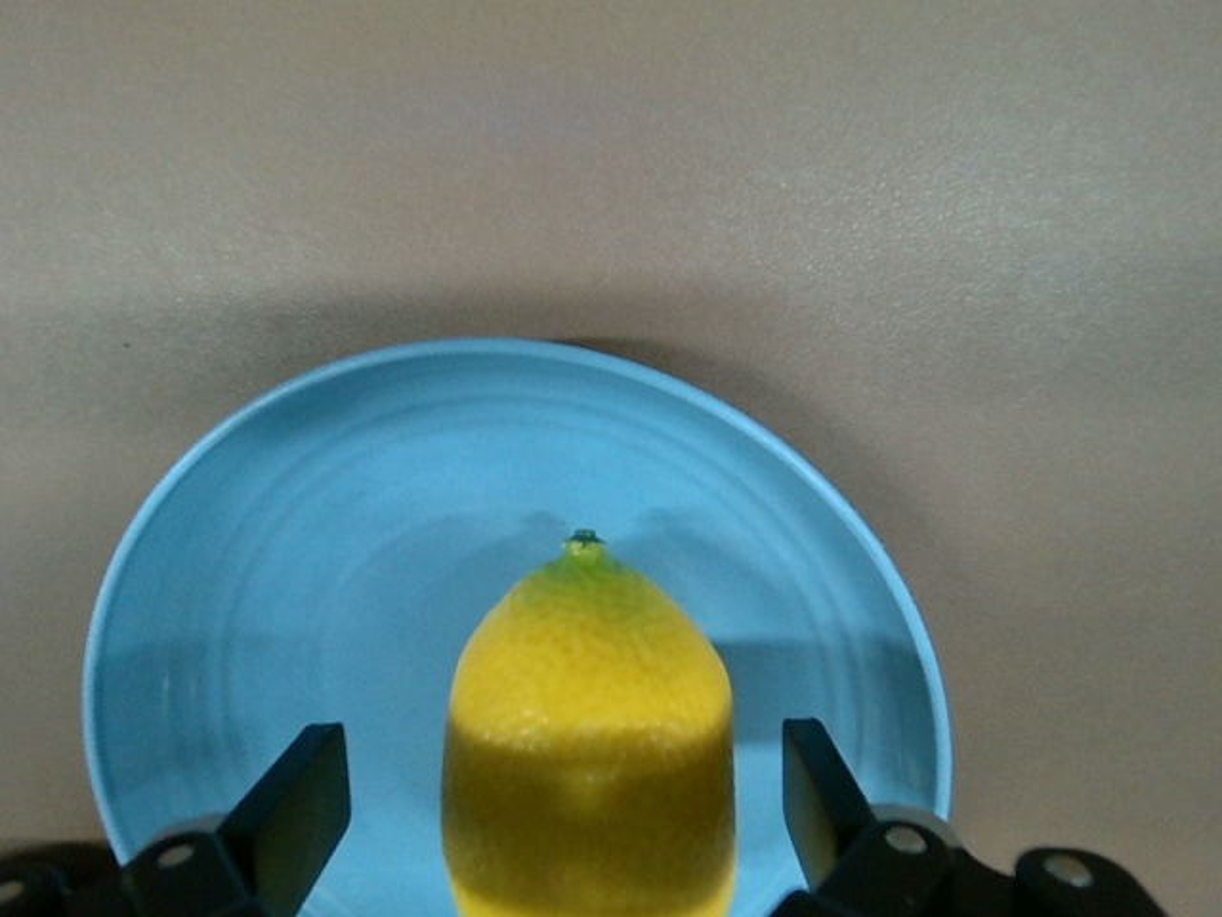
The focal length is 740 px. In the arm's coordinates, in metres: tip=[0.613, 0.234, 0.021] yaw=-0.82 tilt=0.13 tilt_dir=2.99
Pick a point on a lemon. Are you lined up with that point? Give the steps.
Lemon: pixel (587, 772)
Going straight down, the gripper lands at: (566, 730)
Offset right in the picture ≈ 0.009 m
Offset up in the picture ≈ 0.013 m, after correcting for the viewing angle (in raw pixels, the point is below the landing spot)
Picture right, in the arm's axes = (cos(yaw), sin(yaw)) = (cos(-0.82), sin(-0.82)) = (0.682, -0.731)
Picture up, in the arm's axes = (-sin(yaw), cos(yaw)) = (0.731, 0.682)
Move = offset right × picture right + offset up × picture up = 0.009 × (0.682, -0.731) + 0.013 × (0.731, 0.682) = (0.016, 0.002) m
Goal = tip + move = (0.613, 0.234) + (0.016, 0.002) = (0.629, 0.236) m
Length of the move = √(0.016² + 0.002²) = 0.016 m
Lined up (within 0.02 m)? 0.016 < 0.02, so yes
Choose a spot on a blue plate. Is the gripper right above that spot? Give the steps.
Blue plate: pixel (302, 577)
Going straight down, the gripper lands at: (566, 730)
Offset right in the picture ≈ -0.067 m
Offset up in the picture ≈ 0.027 m
Picture right, in the arm's axes = (cos(yaw), sin(yaw)) = (cos(-0.82), sin(-0.82)) = (0.682, -0.731)
Picture up, in the arm's axes = (-sin(yaw), cos(yaw)) = (0.731, 0.682)
Move = offset right × picture right + offset up × picture up = -0.067 × (0.682, -0.731) + 0.027 × (0.731, 0.682) = (-0.026, 0.067) m
Goal = tip + move = (0.613, 0.234) + (-0.026, 0.067) = (0.587, 0.301) m
Length of the move = √((-0.026)² + 0.067²) = 0.072 m
Lined up (within 0.02 m)? 0.072 ≥ 0.02, so no
